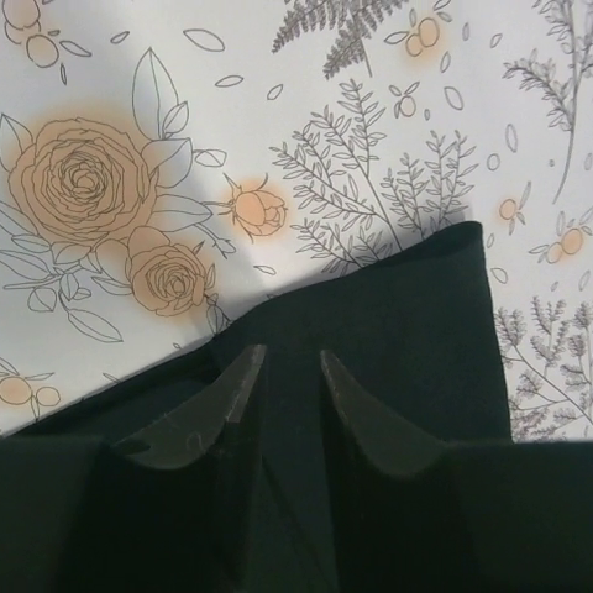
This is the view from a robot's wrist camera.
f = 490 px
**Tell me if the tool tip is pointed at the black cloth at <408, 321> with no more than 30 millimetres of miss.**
No

